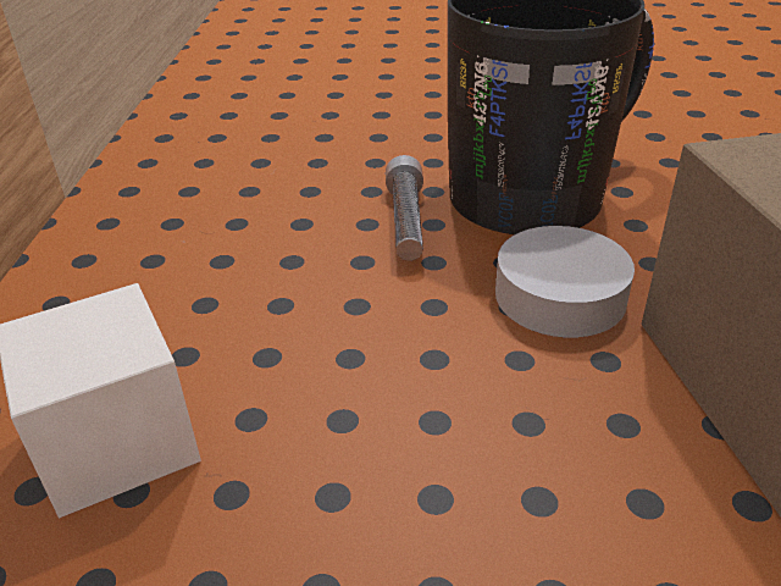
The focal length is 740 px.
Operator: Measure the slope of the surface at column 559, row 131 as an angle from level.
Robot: 88 degrees
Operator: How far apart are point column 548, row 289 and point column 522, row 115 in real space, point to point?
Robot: 0.08m
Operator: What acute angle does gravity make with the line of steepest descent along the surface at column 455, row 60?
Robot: 1 degree
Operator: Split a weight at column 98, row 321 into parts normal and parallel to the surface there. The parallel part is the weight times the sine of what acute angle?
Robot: 0 degrees
